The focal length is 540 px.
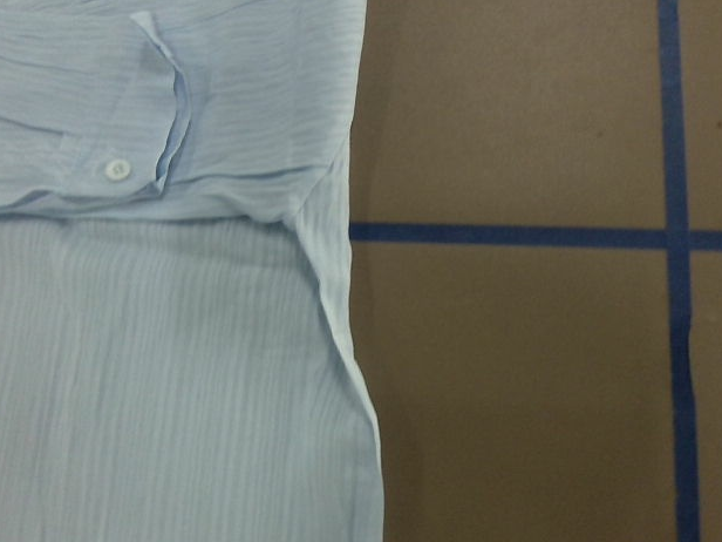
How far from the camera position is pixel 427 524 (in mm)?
238

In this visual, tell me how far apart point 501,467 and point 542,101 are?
6.84 inches

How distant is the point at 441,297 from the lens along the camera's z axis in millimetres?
255

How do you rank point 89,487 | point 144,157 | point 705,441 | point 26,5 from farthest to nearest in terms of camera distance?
point 26,5
point 144,157
point 89,487
point 705,441

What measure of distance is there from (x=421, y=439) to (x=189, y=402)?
0.361 feet

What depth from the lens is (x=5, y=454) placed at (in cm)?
26.3

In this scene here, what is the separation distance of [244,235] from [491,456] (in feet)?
0.51

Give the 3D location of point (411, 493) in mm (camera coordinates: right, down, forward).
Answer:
(23, 99, 241)

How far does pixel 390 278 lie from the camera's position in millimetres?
259

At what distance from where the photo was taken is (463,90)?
27.1cm

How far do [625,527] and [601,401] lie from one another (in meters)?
0.05

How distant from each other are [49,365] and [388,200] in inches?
7.35

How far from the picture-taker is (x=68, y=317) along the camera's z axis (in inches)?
10.72

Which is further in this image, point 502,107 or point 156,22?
point 156,22

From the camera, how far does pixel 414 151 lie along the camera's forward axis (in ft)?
0.88

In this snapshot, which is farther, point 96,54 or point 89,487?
point 96,54

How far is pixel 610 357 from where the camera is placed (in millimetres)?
241

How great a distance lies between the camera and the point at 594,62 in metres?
0.27

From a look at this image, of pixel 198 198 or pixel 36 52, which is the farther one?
pixel 36 52

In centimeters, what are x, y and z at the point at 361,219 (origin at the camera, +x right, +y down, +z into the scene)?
(0.0, -2.5, 26.6)

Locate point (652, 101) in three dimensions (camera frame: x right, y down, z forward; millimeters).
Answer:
(140, -81, 259)

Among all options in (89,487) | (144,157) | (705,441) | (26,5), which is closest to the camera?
(705,441)
